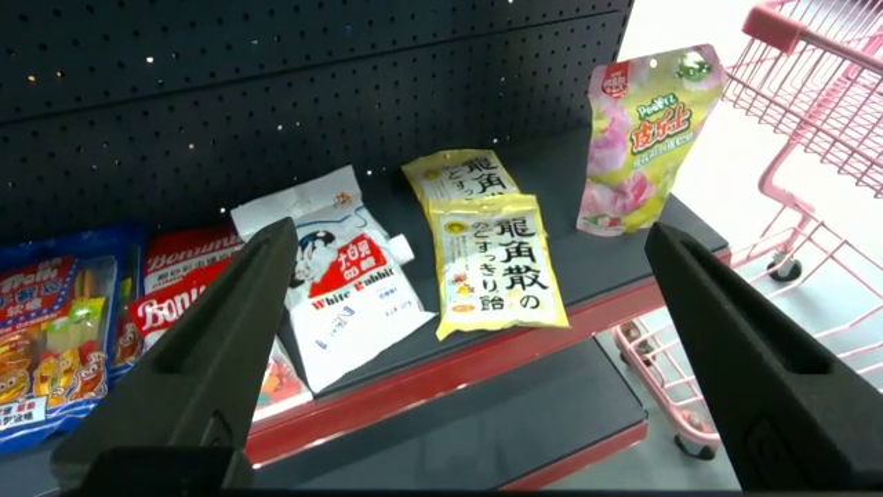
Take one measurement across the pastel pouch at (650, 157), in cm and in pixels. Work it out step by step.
True size: about 19.1 cm
Opposite edges: (644, 226), (660, 55)
Size in pixels = sqrt((660 - 644)^2 + (226 - 55)^2) = 172 px
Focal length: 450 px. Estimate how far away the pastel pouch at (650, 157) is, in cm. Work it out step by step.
Depth = focal length * true size / size in pixels = 450 * 19.1 / 172 = 50.0 cm
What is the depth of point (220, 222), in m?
0.560
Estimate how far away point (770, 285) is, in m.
1.188
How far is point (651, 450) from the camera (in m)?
0.883
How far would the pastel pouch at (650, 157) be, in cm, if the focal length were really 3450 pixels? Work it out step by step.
Depth = focal length * true size / size in pixels = 3450 * 19.1 / 172 = 383.1 cm
